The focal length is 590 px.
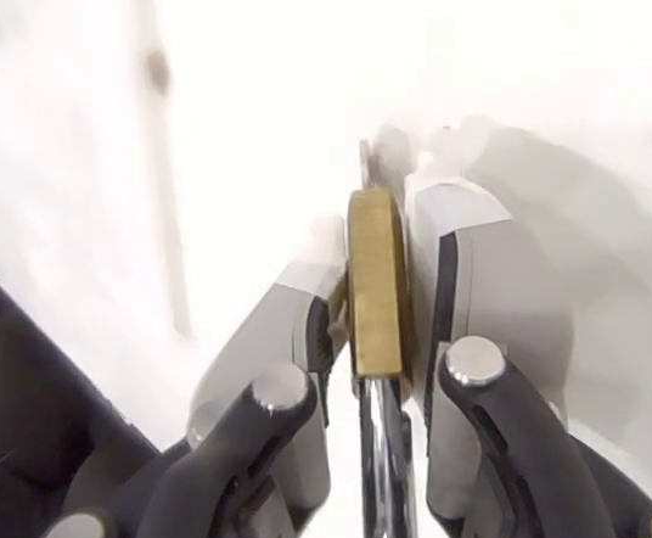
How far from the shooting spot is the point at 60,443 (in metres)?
1.126

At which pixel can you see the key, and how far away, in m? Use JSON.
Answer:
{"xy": [364, 161], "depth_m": 0.131}

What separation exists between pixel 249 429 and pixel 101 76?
6.57 inches

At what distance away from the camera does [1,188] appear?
0.353 m

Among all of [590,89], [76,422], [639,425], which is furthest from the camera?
[76,422]

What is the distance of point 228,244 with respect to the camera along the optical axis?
197 mm

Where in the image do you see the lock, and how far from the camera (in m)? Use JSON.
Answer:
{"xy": [374, 303], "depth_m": 0.095}

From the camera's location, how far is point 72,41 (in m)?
0.211

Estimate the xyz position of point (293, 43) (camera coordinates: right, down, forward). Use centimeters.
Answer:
(-0.8, -5.2, 13.6)

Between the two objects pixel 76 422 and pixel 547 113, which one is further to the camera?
pixel 76 422

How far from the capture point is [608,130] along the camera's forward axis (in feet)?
0.303

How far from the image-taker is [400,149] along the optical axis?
12.7 centimetres

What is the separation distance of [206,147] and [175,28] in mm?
35

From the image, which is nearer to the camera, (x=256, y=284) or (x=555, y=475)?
(x=555, y=475)

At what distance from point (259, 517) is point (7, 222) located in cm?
35.8

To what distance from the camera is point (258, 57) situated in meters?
0.147

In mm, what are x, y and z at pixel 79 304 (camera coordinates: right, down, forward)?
(-139, 21, 347)

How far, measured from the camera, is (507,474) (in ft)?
0.230

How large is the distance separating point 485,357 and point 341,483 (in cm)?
15.4
